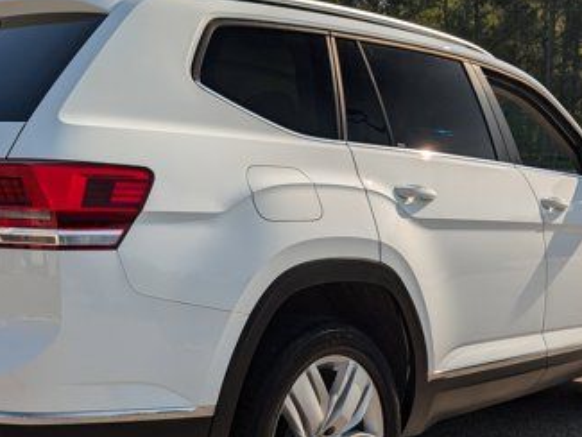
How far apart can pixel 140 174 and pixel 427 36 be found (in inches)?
72.7

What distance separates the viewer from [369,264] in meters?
3.03

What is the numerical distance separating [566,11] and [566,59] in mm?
3499

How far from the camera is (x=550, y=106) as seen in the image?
178 inches

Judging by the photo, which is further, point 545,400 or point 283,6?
point 545,400

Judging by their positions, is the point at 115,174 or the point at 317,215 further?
the point at 317,215

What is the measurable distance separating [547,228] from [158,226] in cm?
219

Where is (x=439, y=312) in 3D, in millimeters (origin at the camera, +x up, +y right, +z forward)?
(-340, 535, 3360)

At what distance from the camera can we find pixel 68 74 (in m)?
2.52

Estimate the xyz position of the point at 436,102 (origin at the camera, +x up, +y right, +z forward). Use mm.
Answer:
(464, 579, 3719)

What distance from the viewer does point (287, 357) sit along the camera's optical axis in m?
2.74

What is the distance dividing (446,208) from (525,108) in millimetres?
1200

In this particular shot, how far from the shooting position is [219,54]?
2.88 m

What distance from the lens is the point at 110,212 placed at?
2352 mm

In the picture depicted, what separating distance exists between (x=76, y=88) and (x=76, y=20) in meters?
0.36

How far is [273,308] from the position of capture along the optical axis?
2.67m

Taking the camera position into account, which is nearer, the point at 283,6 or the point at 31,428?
the point at 31,428

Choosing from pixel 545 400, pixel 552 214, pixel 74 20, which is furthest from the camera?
pixel 545 400

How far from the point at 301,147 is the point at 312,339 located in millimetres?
607

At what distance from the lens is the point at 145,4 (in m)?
2.74

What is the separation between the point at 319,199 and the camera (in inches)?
114

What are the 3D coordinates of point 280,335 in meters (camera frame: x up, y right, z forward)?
(-0.36, -0.03, 2.82)

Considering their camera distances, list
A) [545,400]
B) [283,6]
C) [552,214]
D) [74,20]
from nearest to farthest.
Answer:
[74,20] < [283,6] < [552,214] < [545,400]
